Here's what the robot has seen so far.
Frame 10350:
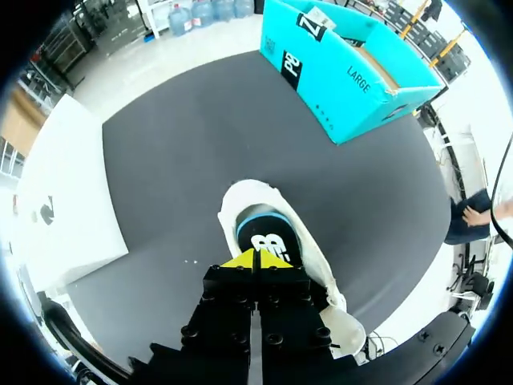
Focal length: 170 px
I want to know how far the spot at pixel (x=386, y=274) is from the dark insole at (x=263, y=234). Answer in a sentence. That's roughly 287 millimetres.
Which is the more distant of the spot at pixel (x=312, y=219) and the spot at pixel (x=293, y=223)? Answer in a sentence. The farther one is the spot at pixel (x=312, y=219).
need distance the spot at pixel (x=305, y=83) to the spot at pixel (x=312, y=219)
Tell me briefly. Approximately 227 millimetres.
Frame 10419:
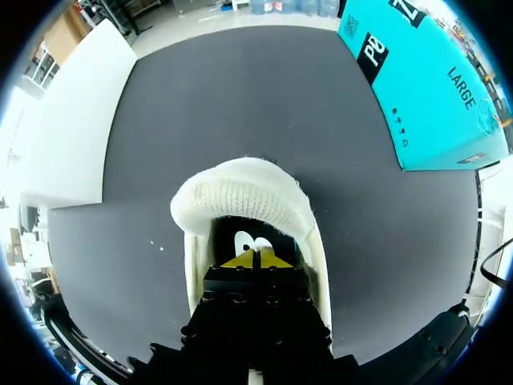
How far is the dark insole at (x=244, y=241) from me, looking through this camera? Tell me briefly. 115 millimetres from the camera.
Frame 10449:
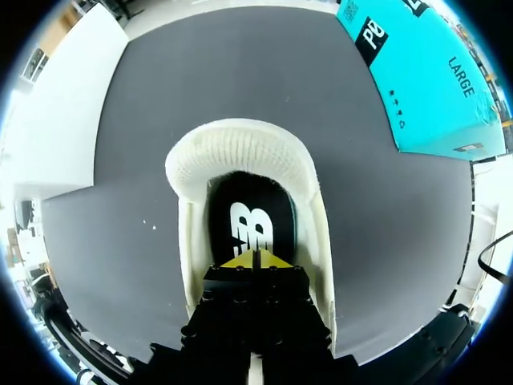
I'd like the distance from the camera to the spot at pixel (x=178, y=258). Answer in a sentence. The depth is 152 millimetres.
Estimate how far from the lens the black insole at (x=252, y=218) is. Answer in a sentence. The depth is 113 millimetres.
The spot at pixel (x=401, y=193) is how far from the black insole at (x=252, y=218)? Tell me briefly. 186 millimetres or so.
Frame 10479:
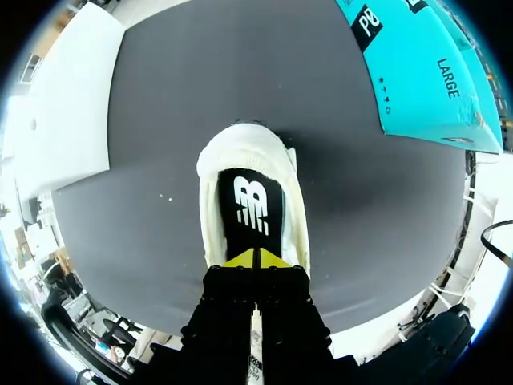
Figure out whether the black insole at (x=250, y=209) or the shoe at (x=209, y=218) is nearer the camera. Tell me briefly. Should be the shoe.
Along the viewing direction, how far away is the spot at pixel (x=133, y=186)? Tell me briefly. Looks like 195 millimetres.
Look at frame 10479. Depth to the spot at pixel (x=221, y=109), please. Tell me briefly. Around 178 millimetres.
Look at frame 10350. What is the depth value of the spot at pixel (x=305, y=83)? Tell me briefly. 243 millimetres from the camera.
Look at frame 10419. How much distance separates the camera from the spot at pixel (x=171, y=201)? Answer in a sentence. It's about 164 millimetres away.
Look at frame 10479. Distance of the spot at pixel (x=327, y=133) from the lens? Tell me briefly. About 180 millimetres.
